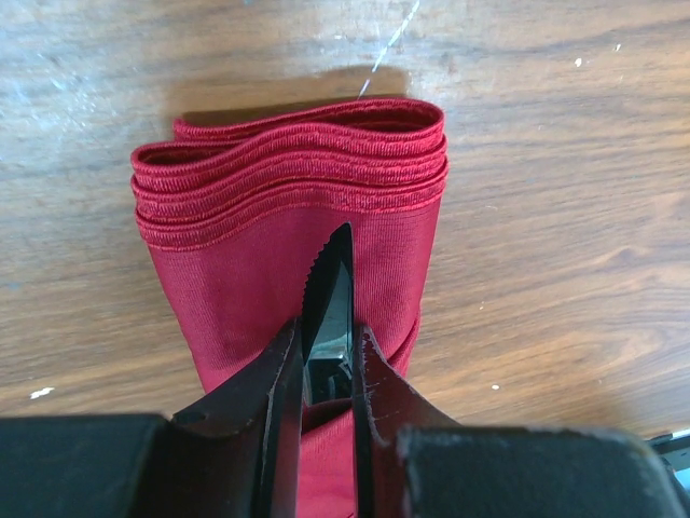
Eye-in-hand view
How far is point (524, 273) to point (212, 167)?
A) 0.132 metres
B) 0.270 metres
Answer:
A
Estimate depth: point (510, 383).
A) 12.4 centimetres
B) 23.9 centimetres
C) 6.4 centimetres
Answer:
B
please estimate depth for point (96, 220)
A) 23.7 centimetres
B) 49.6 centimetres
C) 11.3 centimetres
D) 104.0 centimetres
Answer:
C
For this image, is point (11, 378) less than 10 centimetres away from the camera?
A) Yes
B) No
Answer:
B
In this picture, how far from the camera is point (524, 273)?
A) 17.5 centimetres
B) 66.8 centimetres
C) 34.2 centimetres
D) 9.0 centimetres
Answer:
A
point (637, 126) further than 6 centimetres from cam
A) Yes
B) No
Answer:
A
